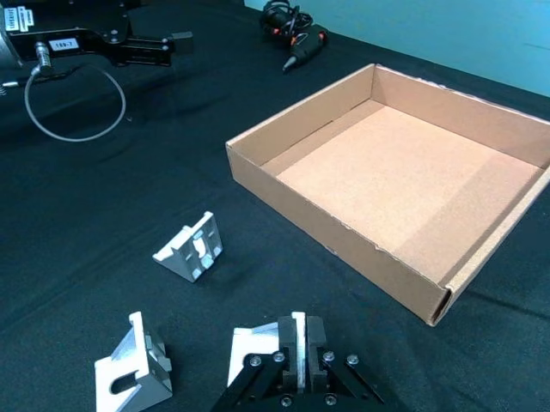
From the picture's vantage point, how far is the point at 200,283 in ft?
0.775

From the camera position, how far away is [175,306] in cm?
22.5

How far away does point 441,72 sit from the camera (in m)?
0.426

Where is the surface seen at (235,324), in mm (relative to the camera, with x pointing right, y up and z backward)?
(-25, -74, -214)

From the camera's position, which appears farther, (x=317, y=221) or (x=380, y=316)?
(x=317, y=221)

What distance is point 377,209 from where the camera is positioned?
269 mm

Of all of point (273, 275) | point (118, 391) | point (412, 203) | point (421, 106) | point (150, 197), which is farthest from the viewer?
point (421, 106)

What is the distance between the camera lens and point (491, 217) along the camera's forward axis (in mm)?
256

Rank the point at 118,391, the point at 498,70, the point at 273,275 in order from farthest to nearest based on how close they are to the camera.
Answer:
1. the point at 498,70
2. the point at 273,275
3. the point at 118,391

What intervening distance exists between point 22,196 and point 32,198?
0.012 meters

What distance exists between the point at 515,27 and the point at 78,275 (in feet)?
2.478

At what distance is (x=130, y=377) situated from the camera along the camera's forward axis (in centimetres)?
19.3

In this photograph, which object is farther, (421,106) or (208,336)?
(421,106)

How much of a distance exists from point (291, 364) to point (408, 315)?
0.109 m

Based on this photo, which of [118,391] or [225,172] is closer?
[118,391]

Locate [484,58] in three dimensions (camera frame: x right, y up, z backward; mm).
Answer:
(408, 289, -652)

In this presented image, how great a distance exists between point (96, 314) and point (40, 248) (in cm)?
9.1

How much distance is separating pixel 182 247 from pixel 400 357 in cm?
14.4

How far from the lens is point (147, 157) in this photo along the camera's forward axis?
345 millimetres

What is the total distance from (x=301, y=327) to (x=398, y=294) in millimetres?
91

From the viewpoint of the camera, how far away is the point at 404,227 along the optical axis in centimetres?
25.5

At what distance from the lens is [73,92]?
0.456m

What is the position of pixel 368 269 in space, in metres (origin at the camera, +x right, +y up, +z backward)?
(0.062, -0.042, -0.223)
